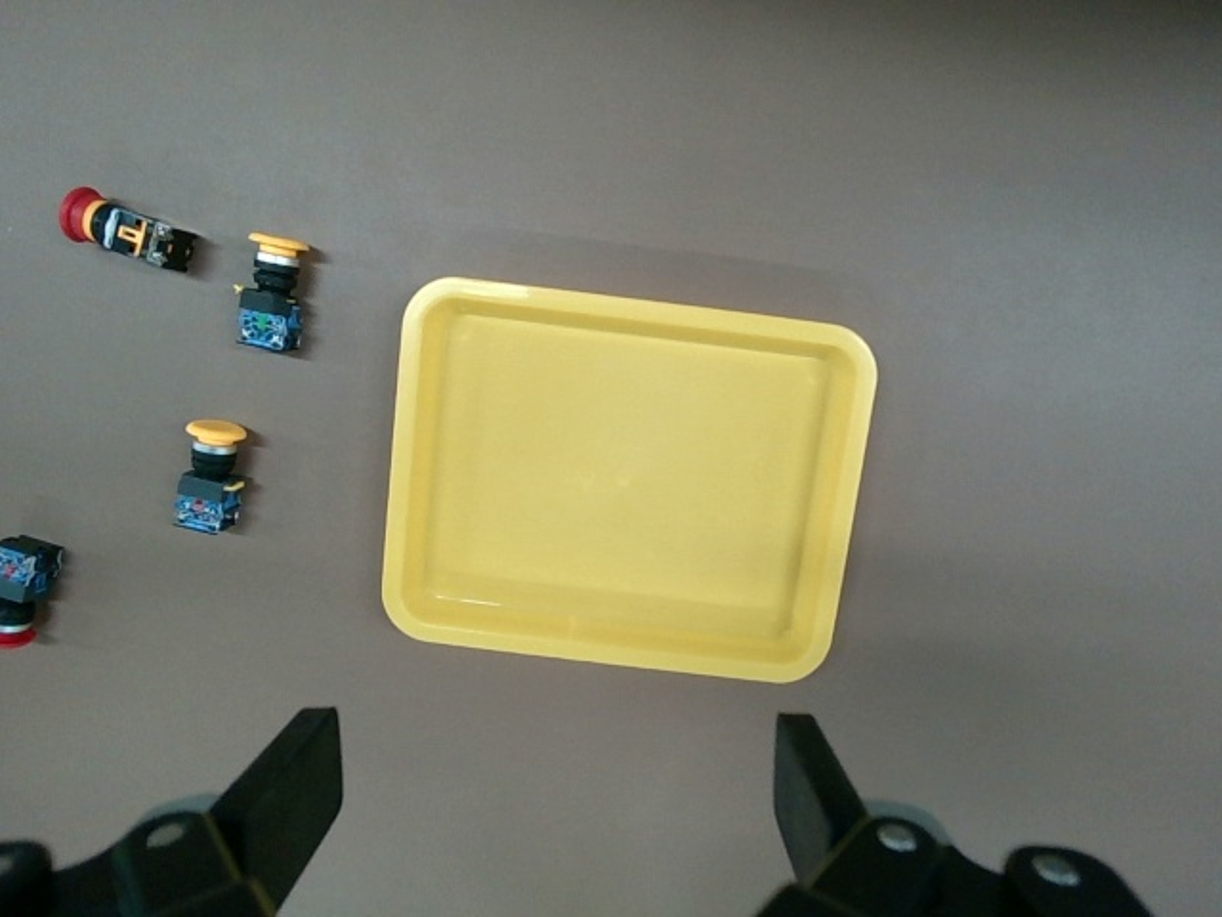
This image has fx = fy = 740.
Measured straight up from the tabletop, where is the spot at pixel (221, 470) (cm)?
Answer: About 1.9 cm.
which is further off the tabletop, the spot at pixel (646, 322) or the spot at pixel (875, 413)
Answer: The spot at pixel (646, 322).
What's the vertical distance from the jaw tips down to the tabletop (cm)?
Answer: About 39.3 cm.
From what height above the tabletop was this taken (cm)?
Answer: About 54.5 cm.
